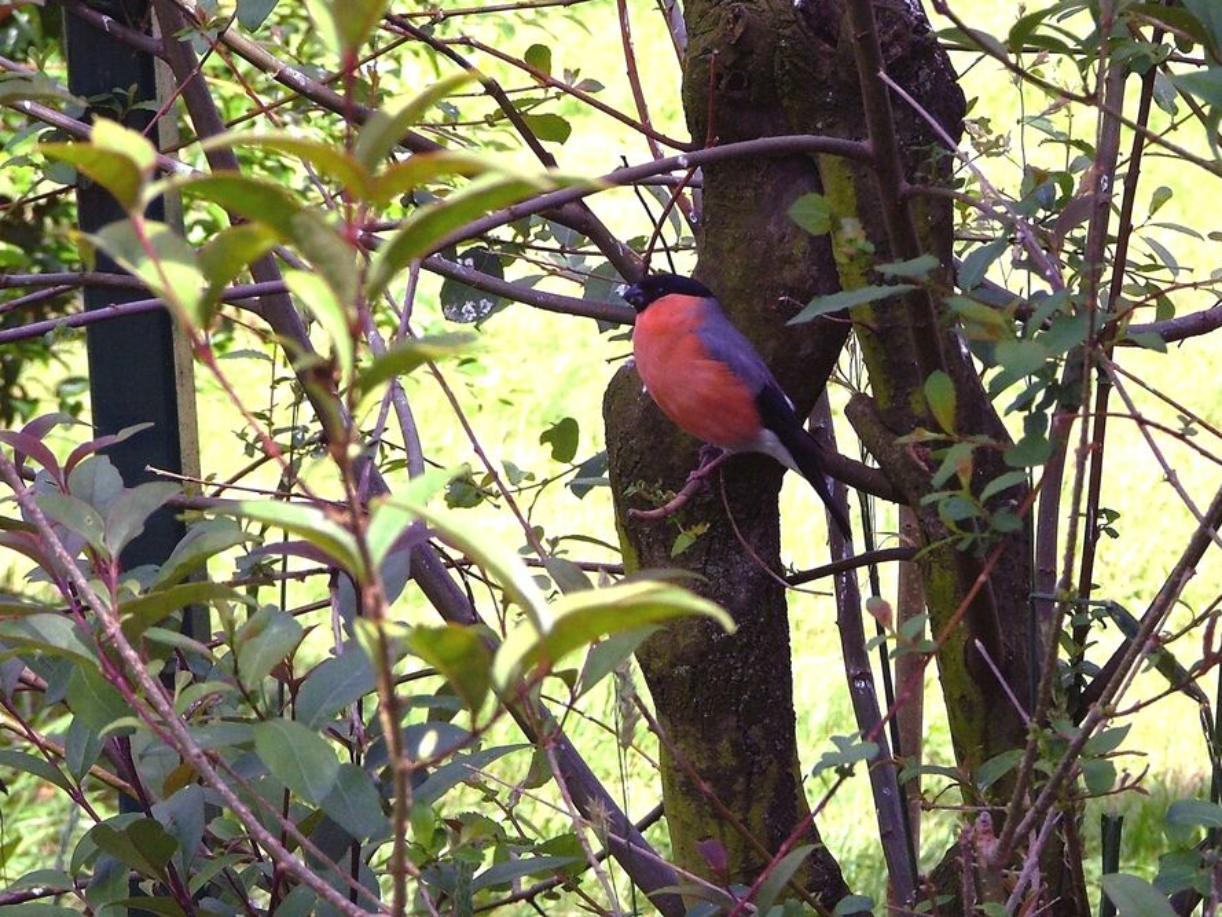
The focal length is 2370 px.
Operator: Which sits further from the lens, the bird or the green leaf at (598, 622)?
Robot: It would be the bird.
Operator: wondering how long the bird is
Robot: Probably 15.6 centimeters.
